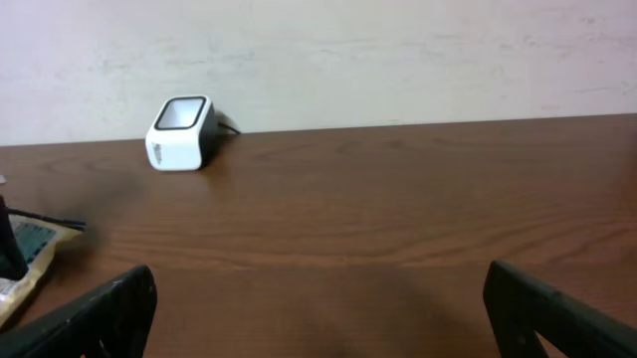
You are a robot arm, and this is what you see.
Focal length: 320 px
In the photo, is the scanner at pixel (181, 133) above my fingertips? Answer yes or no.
Yes
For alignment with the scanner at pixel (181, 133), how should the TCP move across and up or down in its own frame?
Left 20.2 centimeters, then down 6.8 centimeters
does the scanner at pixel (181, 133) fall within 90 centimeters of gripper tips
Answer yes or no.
Yes
